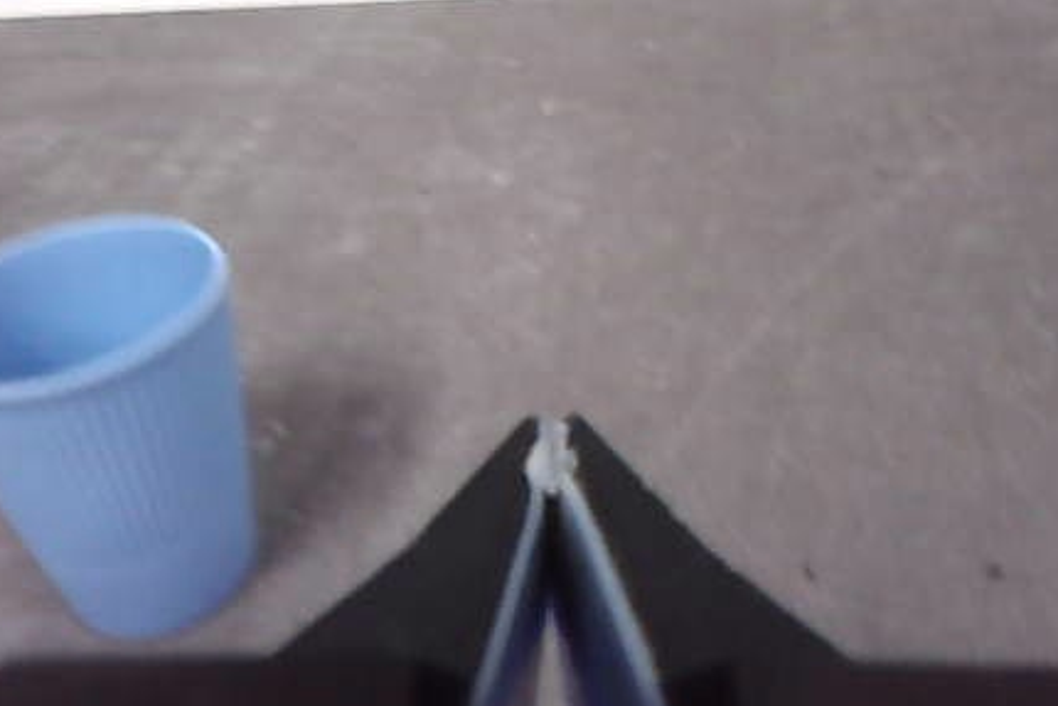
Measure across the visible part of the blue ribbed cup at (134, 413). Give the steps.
Physical size: about 12.0 cm
Endpoints: (13, 242), (246, 571)
Apparent size = sqrt((246 - 13)^2 + (571 - 242)^2) = 403 px
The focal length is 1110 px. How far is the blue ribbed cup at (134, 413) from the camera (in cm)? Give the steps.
Distance = focal length * physical size / apparent size = 1110 * 12.0 / 403 = 33.1 cm
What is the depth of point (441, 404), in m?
0.409
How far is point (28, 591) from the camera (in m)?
0.350
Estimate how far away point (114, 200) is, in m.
0.564
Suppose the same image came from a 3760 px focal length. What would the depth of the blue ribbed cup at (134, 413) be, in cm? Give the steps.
Distance = focal length * physical size / apparent size = 3760 * 12.0 / 403 = 112.0 cm
